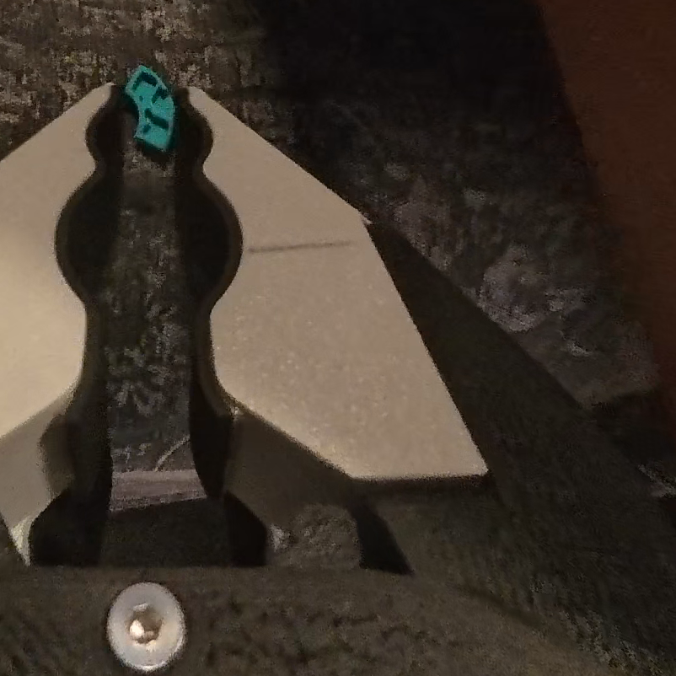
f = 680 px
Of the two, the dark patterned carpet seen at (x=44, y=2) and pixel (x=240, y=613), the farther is the dark patterned carpet seen at (x=44, y=2).
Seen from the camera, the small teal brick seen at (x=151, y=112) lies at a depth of 0.126 m.
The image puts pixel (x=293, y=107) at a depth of 0.146 m.
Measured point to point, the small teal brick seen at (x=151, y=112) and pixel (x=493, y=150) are 0.076 m apart.
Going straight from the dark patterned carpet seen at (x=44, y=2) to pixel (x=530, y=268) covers 0.124 m.
